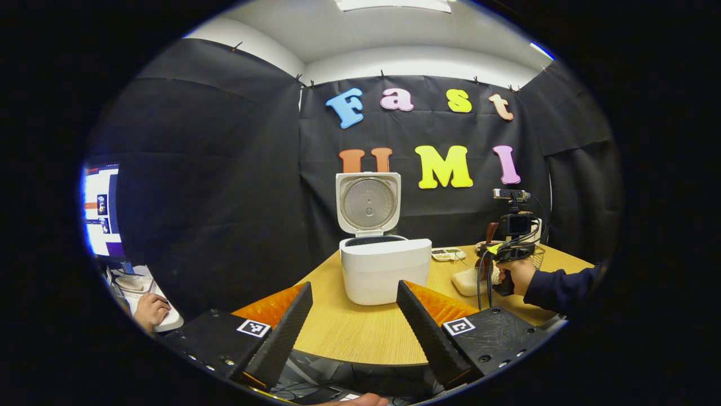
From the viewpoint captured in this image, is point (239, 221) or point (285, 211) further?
point (285, 211)

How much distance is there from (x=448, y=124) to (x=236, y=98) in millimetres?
1215

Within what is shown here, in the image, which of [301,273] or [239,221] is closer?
[239,221]

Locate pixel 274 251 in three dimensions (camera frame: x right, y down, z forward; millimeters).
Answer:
(-434, 264, 813)

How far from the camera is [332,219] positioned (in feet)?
3.364

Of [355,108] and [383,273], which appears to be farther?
[355,108]

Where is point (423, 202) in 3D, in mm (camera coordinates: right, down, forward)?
(355, -20, 946)

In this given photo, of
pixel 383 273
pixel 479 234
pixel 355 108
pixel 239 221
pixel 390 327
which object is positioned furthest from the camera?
pixel 355 108

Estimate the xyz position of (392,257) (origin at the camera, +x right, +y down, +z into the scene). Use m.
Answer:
(0.070, 0.126, 0.366)

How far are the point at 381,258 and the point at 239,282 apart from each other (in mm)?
708

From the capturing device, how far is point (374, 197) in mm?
619

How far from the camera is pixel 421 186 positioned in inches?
37.49

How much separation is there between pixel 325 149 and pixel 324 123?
0.217 meters

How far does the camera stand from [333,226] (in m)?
1.024

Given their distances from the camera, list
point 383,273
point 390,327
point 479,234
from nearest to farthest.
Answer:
point 390,327
point 383,273
point 479,234

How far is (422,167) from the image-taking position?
3.126ft

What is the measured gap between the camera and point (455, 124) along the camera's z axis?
90.3 centimetres

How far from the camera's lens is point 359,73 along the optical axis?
1.012 metres

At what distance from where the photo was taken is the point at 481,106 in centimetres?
84.2

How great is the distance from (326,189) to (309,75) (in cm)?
114.4

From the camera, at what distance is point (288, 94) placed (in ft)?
2.917

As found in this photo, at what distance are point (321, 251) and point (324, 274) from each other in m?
0.457

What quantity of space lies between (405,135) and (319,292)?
994 millimetres
